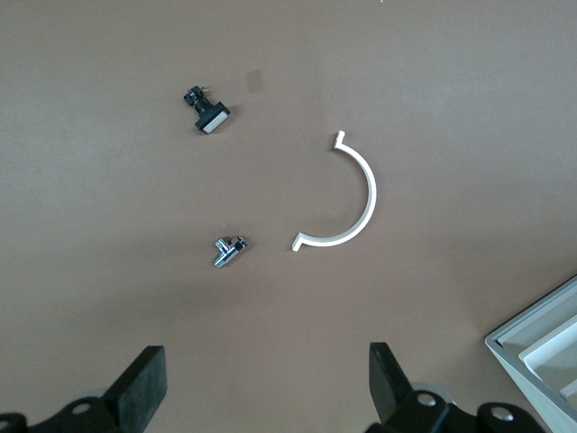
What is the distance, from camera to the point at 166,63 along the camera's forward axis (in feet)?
1.678

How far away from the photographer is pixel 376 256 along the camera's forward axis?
22.17 inches

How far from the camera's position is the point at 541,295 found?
57.6 centimetres

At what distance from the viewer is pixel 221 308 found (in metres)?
0.579

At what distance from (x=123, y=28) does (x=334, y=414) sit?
70.7 centimetres

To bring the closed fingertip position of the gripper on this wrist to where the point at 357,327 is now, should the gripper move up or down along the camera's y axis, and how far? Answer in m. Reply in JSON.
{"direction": "down", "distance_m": 0.116}

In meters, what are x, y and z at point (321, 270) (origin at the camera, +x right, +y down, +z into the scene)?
(0.049, 0.081, 0.567)

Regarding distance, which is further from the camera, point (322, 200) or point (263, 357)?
point (263, 357)

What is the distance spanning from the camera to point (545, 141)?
20.90 inches

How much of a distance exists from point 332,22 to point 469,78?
0.220 meters

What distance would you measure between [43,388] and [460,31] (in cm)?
88.7

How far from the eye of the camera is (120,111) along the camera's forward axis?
523 mm

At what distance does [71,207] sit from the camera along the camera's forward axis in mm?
549

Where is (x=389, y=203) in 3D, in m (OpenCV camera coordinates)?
(0.153, -0.027, 0.548)

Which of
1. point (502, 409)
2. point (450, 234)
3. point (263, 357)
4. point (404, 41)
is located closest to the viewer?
point (502, 409)

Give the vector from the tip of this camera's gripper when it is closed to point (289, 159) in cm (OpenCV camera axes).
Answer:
(0.8, -15.6, 37.2)

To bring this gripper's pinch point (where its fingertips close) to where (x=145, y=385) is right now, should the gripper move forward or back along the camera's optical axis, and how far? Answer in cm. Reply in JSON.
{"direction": "back", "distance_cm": 3.4}

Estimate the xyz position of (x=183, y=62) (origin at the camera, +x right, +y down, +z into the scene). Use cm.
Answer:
(-15.9, -23.2, 51.1)

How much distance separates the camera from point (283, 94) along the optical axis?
1.704ft

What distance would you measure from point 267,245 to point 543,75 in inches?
19.19

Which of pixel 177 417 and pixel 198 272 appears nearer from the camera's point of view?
pixel 198 272

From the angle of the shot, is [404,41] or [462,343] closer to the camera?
[404,41]

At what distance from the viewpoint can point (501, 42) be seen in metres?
0.507

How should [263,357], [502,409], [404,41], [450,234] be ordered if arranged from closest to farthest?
[502,409]
[404,41]
[450,234]
[263,357]

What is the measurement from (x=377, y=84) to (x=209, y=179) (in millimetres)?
291

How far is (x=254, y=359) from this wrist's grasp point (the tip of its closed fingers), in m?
0.468

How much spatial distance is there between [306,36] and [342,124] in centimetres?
13.5
